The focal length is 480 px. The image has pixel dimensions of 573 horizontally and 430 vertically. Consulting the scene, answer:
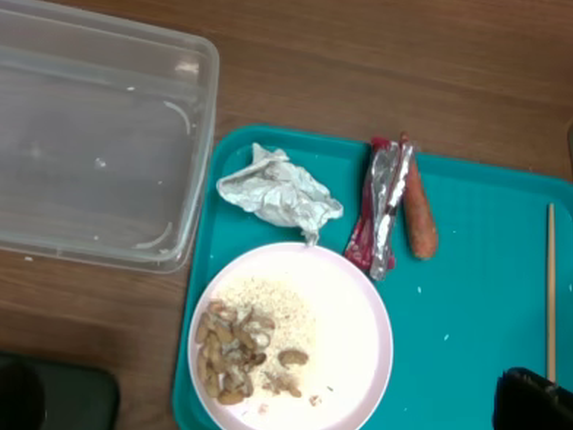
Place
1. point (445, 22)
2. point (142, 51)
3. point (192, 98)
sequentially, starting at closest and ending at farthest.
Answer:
1. point (142, 51)
2. point (192, 98)
3. point (445, 22)

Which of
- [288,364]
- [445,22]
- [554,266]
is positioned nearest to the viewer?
[288,364]

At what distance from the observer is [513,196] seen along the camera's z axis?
1.705ft

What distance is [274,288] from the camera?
17.39 inches

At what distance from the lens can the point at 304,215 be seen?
0.414 m

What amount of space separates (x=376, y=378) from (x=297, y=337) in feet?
0.272

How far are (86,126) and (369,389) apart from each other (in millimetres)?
364

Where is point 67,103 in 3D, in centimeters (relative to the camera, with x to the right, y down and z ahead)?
(-21.1, -10.8, 45.1)

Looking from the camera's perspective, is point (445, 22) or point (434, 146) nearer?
point (434, 146)

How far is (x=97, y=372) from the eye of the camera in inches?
15.86

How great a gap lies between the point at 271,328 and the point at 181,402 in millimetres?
100

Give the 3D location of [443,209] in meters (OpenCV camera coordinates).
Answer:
(0.163, -0.005, 0.501)

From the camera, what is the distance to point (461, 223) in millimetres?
501

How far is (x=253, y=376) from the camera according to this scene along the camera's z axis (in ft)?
1.394

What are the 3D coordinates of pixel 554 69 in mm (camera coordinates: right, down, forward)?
(316, -172, 569)

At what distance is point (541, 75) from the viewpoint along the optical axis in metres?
0.563

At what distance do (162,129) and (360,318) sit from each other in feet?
0.863

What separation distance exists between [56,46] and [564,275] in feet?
1.823

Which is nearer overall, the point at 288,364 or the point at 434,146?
the point at 288,364

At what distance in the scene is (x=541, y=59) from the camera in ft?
1.864

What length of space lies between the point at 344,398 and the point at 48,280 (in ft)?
0.951

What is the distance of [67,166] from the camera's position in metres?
0.440

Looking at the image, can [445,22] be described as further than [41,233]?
Yes
